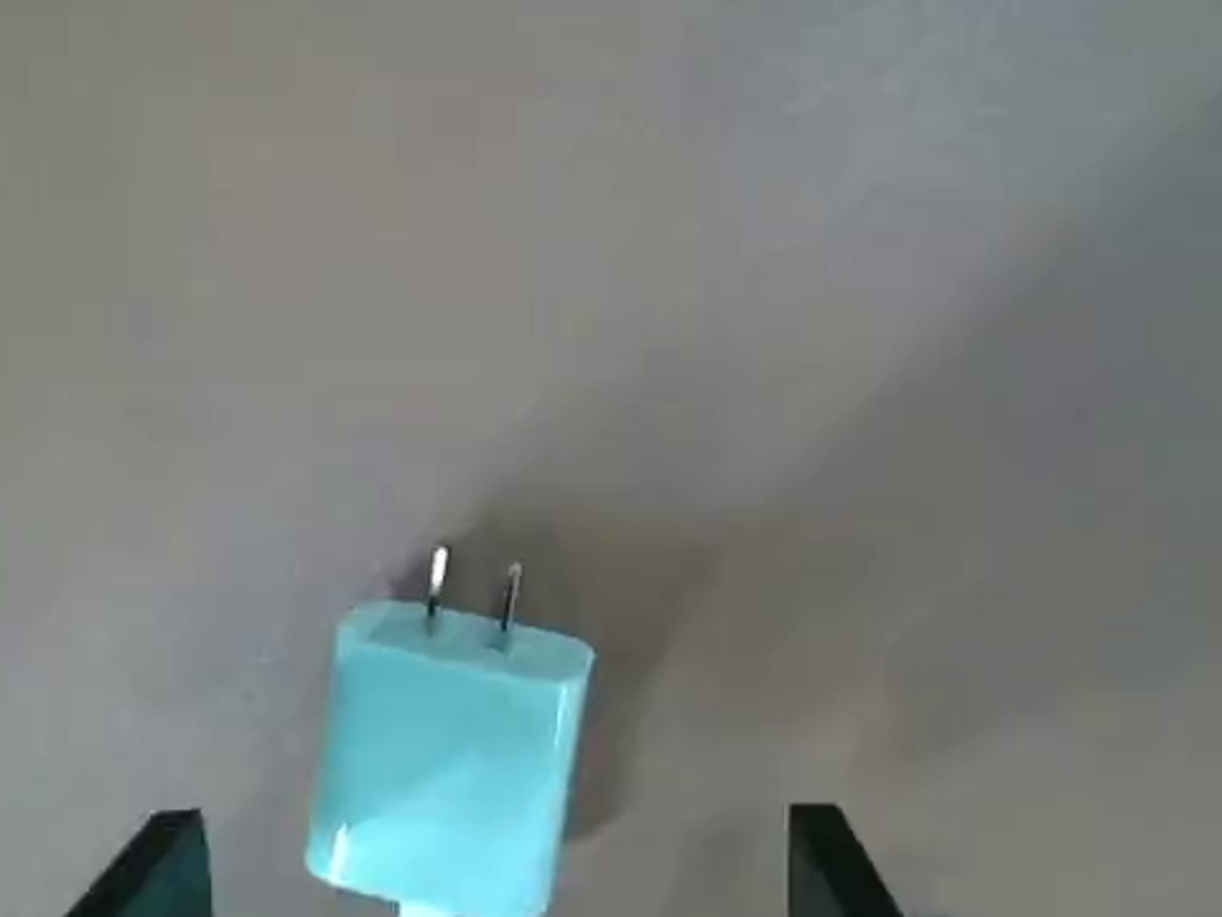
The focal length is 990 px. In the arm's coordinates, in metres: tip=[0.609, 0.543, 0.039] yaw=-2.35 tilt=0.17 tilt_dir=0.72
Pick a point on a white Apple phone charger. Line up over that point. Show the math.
White Apple phone charger: pixel (446, 762)
Going straight down, the gripper lands at: (508, 809)
Error right in the image: about -0.010 m
Error up in the image: about 0.007 m
Image right, in the arm's axes = (cos(yaw), sin(yaw)) = (cos(-2.35), sin(-2.35)) = (-0.703, -0.711)
Image up, in the arm's axes = (-sin(yaw), cos(yaw)) = (0.711, -0.703)
Move = error right * image right + error up * image up = -0.010 * (-0.703, -0.711) + 0.007 * (0.711, -0.703) = (0.012, 0.002) m
New position = tip + move = (0.609, 0.543) + (0.012, 0.002) = (0.621, 0.545) m
Length of the move = sqrt(0.012^2 + 0.002^2) = 0.012 m
Lined up before the move (within 0.02 m)? 0.012 < 0.02, so yes
